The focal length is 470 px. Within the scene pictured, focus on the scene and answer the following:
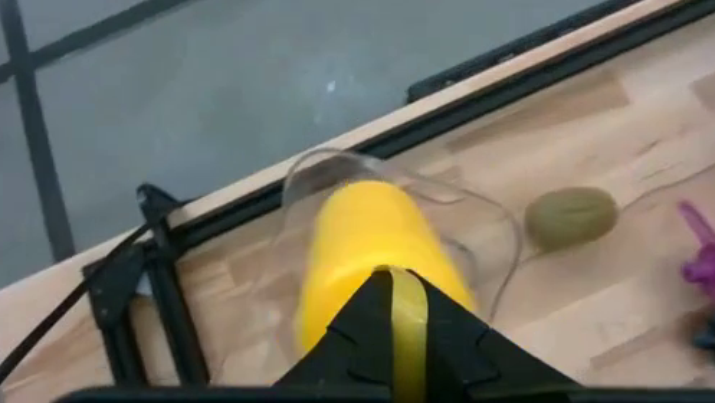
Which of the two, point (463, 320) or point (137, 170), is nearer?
point (463, 320)

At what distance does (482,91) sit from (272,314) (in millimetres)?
280

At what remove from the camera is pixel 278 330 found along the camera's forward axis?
412 mm

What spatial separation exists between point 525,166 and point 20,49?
184.5 centimetres

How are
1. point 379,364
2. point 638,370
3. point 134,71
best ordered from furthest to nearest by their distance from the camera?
point 134,71
point 638,370
point 379,364

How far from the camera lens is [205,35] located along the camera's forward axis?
1.531m

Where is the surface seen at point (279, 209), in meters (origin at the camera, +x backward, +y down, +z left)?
(-0.440, 0.008, 0.074)

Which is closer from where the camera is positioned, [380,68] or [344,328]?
[344,328]

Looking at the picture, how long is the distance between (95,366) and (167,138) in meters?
1.137

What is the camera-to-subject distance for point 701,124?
0.423 metres

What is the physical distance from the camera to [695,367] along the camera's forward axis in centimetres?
37.1

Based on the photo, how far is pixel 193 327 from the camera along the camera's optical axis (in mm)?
413

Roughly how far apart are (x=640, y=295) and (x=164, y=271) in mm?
413

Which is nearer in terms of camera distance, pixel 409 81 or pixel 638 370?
pixel 638 370

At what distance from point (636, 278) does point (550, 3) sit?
126.4 cm

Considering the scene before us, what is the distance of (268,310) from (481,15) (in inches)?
51.31

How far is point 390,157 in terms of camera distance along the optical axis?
443mm

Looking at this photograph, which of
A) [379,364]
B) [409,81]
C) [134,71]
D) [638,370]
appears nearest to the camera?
[379,364]

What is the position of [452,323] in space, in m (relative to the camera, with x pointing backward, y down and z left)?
(-0.076, 0.020, -0.016)

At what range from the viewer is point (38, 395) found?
41.7cm

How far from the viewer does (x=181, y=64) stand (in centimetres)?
151.0

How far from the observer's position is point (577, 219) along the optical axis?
36.8 cm

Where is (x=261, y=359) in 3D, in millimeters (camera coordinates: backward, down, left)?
(-407, 139, 85)
